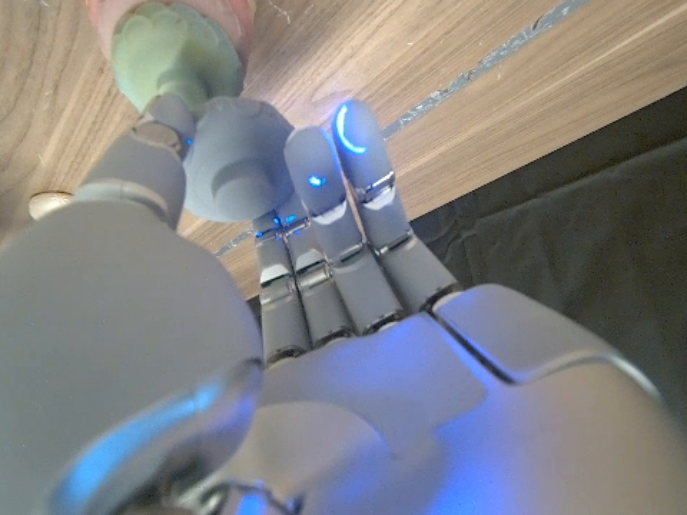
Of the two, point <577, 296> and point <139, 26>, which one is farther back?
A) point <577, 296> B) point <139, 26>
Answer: A
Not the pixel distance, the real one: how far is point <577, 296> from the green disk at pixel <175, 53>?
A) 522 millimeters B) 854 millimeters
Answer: A
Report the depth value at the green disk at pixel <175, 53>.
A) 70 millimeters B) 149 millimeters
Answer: B
